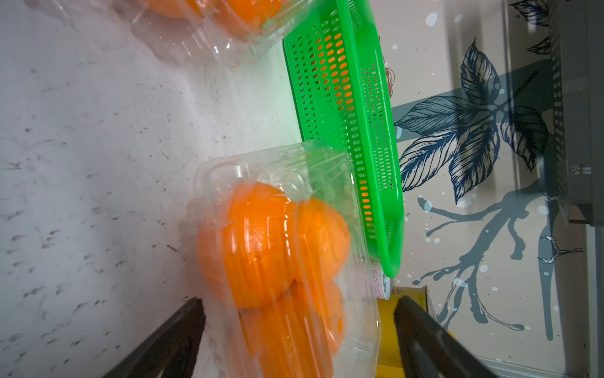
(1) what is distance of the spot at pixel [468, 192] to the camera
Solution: About 50.9 cm.
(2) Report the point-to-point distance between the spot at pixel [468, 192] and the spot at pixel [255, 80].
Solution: About 54.5 cm.
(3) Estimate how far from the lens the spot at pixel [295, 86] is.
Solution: About 28.6 cm.
